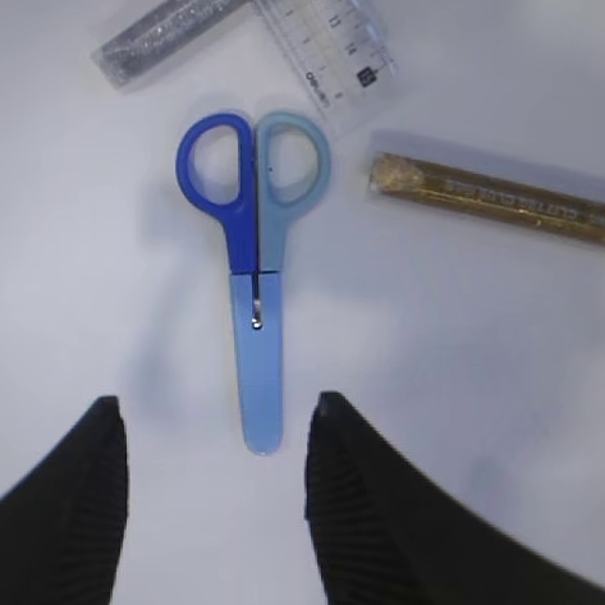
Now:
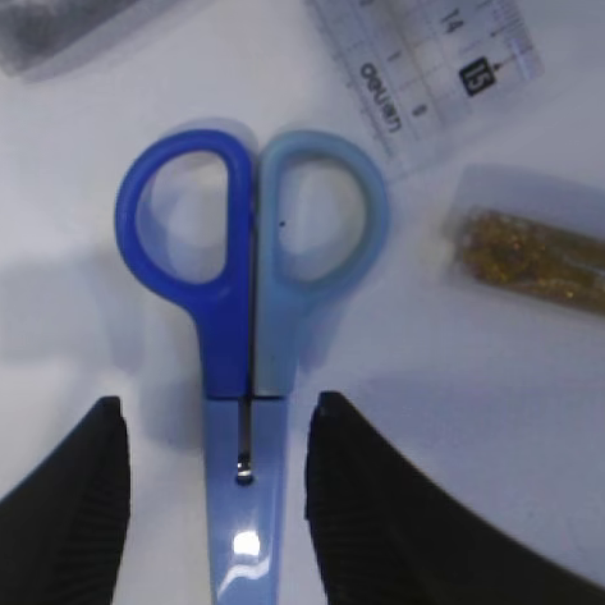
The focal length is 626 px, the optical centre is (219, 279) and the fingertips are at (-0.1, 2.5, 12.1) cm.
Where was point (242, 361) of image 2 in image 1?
[252, 251]
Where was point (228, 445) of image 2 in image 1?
[246, 301]
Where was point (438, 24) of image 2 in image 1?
[343, 51]
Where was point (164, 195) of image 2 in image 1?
[201, 153]
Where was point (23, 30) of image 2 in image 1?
[126, 62]
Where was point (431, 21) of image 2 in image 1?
[340, 49]
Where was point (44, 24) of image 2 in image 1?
[137, 59]
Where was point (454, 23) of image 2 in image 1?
[352, 50]
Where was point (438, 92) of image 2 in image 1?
[347, 86]
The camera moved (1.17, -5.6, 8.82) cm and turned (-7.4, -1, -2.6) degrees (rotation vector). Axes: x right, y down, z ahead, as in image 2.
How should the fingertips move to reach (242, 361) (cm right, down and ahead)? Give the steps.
In image 1: (252, 251)
Lens distortion: small
Corrected for the turn = (252, 251) rotated by (7.4, 1, 2.6) degrees = (267, 171)
Disparity in y = 171 - 361 = -190 px
Pixels from centre = 171 - 279 = -108 px
Depth = (focal length * move down - pixels from centre * move ahead) / disparity = (626 * (-5.6) - (-108) * 8.82) / (-190) = (-3505.6 - (-952.56)) / (-190) = -2553.04 / (-190) = 13.4 cm
Right of the camera = (x - centre x) * depth / focal length = (242 - 219) * 13.4 / 626 = 0.5 cm
Down from the camera = (y - centre y) * depth / focal length = (361 - 279) * 13.4 / 626 = 1.8 cm
Offset = (right, down, depth) - fingertips = (0.5, 1.8, 13.4) - (-0.1, 2.5, 12.1) = (0.6, -0.7, 1.3) cm
Is that point where the fingertips would close? no
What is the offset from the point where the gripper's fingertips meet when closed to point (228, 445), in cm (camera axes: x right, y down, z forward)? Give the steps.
In image 1: (246, 301)
Lens distortion: small
Corrected for the turn = (246, 301) rotated by (7.4, 1, 2.6) degrees = (258, 221)
Disparity in y = 221 - 445 = -224 px
Pixels from centre = 221 - 279 = -58 px
Depth = (focal length * move down - pixels from centre * move ahead) / disparity = (626 * (-5.6) - (-58) * 8.82) / (-224) = (-3505.6 - (-511.56)) / (-224) = -2994.04 / (-224) = 13.4 cm
Right of the camera = (x - centre x) * depth / focal length = (228 - 219) * 13.4 / 626 = 0.2 cm
Down from the camera = (y - centre y) * depth / focal length = (445 - 279) * 13.4 / 626 = 3.6 cm
Offset = (right, down, depth) - fingertips = (0.2, 3.6, 13.4) - (-0.1, 2.5, 12.1) = (0.3, 1.1, 1.3) cm
Is that point where the fingertips would close? maybe
